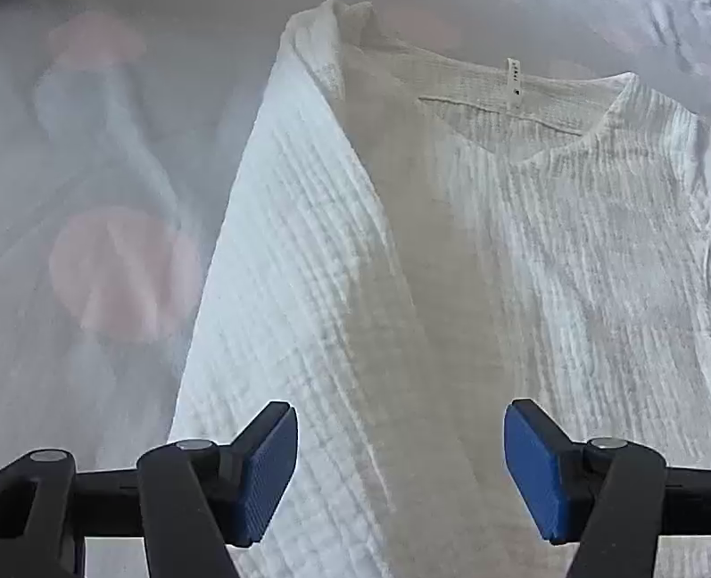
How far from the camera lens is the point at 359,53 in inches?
17.27

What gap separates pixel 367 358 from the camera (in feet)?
0.758

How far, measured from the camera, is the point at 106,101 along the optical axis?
1.151 feet

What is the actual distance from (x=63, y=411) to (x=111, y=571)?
0.213 feet

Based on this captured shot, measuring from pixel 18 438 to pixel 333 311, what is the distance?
0.125 m

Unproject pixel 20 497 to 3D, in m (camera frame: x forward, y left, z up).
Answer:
(0.088, 0.051, -0.032)

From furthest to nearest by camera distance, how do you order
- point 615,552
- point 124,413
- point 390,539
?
1. point 124,413
2. point 390,539
3. point 615,552

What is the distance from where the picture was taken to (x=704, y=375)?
32.4cm

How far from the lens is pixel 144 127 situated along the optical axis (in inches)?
13.50

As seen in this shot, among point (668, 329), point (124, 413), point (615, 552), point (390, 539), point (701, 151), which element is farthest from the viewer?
point (701, 151)

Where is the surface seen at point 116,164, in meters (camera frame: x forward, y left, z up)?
(0.320, 0.122, 0.062)

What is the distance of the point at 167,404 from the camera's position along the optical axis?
0.237 metres

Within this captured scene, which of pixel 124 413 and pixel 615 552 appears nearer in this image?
pixel 615 552

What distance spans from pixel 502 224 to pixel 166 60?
0.231 m

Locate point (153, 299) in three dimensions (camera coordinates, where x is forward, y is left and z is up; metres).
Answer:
(0.269, 0.084, -0.005)

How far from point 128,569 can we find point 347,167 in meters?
0.196

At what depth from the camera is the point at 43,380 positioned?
0.231 metres

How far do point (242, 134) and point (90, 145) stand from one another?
0.085 metres

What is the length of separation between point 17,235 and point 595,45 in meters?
0.572

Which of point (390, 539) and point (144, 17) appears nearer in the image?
point (390, 539)

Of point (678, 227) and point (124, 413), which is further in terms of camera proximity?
point (678, 227)

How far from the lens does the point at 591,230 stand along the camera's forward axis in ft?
1.251

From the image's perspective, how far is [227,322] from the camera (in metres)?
0.242
